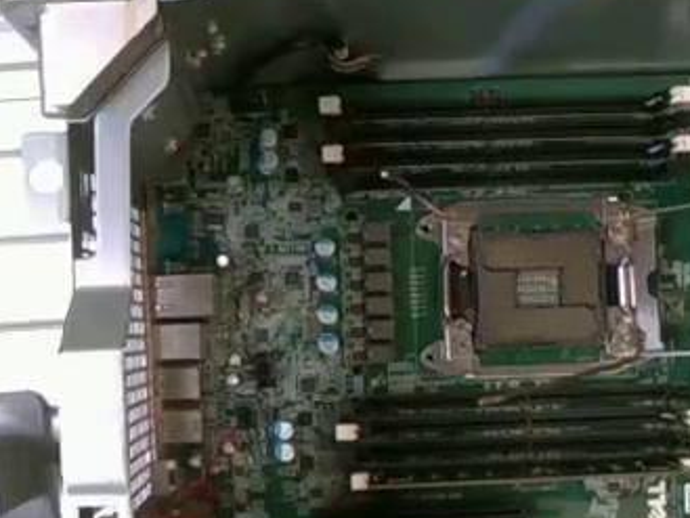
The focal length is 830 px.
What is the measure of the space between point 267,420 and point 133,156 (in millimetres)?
156

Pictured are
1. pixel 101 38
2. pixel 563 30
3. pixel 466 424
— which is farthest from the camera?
pixel 466 424

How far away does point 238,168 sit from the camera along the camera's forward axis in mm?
363

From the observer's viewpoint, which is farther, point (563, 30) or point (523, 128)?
point (523, 128)

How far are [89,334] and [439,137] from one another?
20.2 centimetres

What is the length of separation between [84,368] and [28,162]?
2.40 inches

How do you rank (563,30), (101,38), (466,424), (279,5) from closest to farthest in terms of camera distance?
(101,38), (279,5), (563,30), (466,424)

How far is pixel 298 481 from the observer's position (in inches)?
13.74

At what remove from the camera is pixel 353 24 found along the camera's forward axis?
298 millimetres

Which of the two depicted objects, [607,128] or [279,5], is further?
[607,128]

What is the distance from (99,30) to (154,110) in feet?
0.096

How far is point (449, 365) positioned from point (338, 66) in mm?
134

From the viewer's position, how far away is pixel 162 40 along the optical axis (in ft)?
0.742

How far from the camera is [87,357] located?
202 millimetres

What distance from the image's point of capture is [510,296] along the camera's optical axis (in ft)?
1.187

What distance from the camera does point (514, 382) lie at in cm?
35.9

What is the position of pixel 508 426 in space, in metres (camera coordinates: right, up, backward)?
(0.069, -0.072, -0.350)

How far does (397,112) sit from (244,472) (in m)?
0.168

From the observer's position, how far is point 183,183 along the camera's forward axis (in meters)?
0.361

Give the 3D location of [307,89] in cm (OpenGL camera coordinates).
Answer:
(-1.7, 7.1, -36.1)

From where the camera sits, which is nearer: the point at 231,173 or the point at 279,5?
the point at 279,5

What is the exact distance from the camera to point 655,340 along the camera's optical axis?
352 millimetres

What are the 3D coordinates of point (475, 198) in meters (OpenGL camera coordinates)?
(0.056, 0.025, -0.366)
